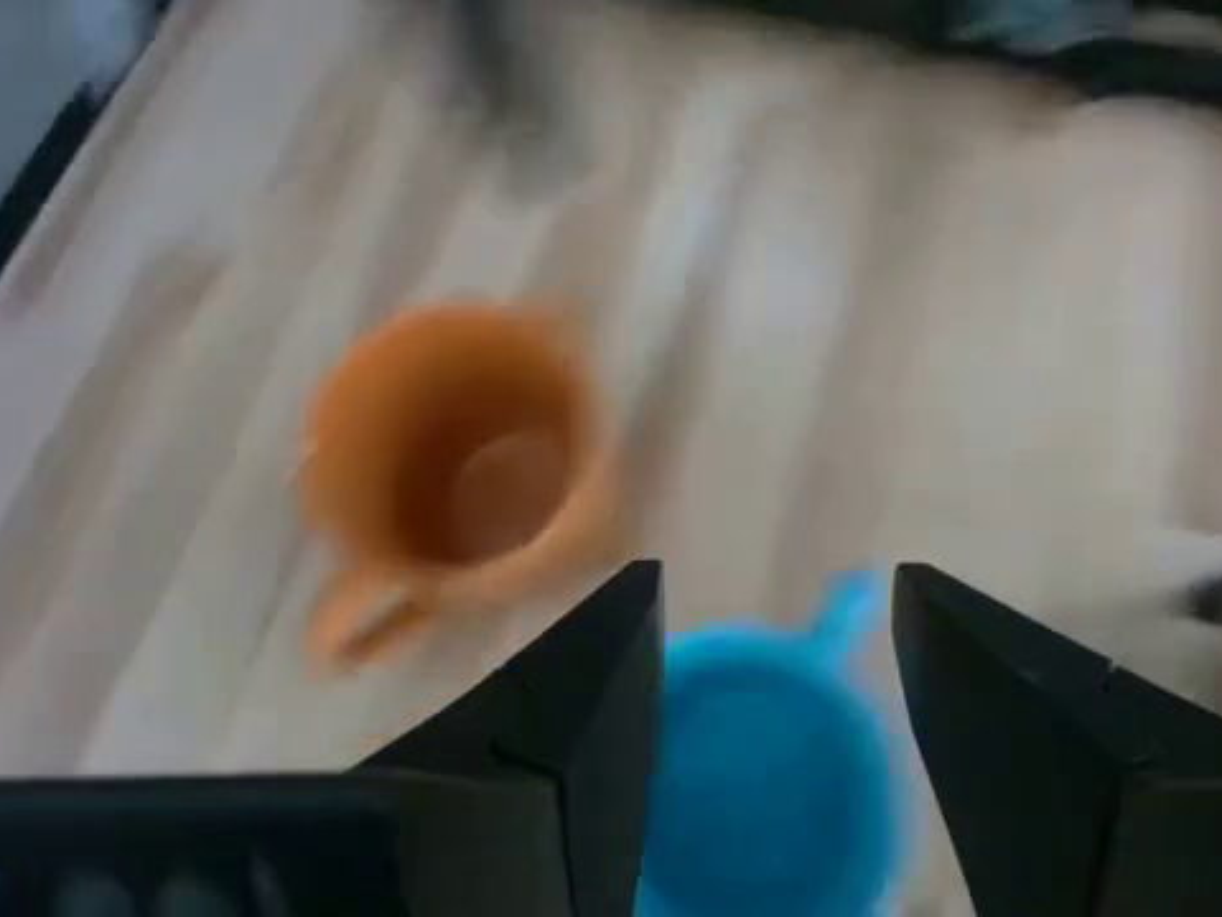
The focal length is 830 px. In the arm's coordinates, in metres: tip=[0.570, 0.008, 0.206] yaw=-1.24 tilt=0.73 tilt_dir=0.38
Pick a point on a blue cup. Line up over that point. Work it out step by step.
Blue cup: at (767, 762)
Going straight down, the gripper lands at: (774, 715)
Error right in the image: about -0.003 m
Error up in the image: about -0.017 m
Image right, in the arm's axes = (cos(yaw), sin(yaw)) = (cos(-1.24), sin(-1.24)) = (0.325, -0.946)
Image up, in the arm's axes = (-sin(yaw), cos(yaw)) = (0.946, 0.325)
Move = error right * image right + error up * image up = -0.003 * (0.325, -0.946) + (-0.017) * (0.946, 0.325) = (-0.017, -0.003) m
Goal = tip + move = (0.570, 0.008) + (-0.017, -0.003) = (0.553, 0.005) m
Distance to move = sqrt((-0.017)^2 + (-0.003)^2) = 0.017 m
Lined up before the move (within 0.02 m)? 0.017 < 0.02, so yes
